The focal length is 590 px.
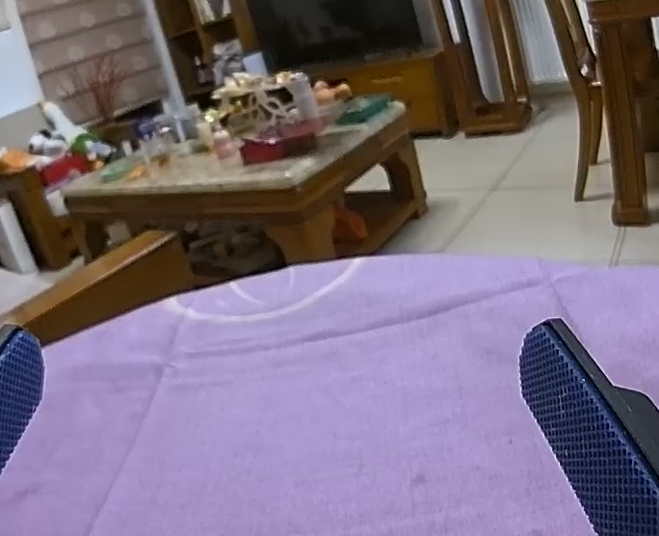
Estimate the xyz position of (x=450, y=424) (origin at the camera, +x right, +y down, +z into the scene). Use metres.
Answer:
(0.055, 0.072, 0.263)

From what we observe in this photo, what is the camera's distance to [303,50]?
3657 millimetres

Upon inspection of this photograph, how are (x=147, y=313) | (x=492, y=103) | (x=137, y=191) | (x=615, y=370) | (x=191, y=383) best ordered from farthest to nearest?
(x=492, y=103), (x=137, y=191), (x=147, y=313), (x=191, y=383), (x=615, y=370)

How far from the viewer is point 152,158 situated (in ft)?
8.060

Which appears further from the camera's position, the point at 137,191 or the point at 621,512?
the point at 137,191

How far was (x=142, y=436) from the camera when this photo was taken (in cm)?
31.7

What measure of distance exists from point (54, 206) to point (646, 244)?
2.702 meters

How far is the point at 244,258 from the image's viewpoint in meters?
2.160

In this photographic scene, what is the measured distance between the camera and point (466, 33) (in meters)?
3.141

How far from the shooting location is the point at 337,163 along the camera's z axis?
1872 millimetres

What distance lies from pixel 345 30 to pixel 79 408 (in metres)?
3.438

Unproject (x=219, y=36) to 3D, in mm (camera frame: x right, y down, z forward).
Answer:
(-804, -1693, 4103)

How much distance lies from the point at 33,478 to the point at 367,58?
3434 millimetres

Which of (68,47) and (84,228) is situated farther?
(68,47)

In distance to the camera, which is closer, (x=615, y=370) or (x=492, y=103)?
(x=615, y=370)

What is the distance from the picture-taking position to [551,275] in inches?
12.91

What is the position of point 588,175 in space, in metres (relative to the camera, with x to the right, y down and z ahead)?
(1.049, -0.337, 2.233)

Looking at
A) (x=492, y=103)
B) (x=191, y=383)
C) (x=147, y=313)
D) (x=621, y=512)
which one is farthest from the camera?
(x=492, y=103)

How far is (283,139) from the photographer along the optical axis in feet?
6.452

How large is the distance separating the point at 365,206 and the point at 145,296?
130.8cm

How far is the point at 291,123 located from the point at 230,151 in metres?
0.257

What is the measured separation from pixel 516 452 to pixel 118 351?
0.285 metres

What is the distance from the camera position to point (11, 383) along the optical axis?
94 millimetres
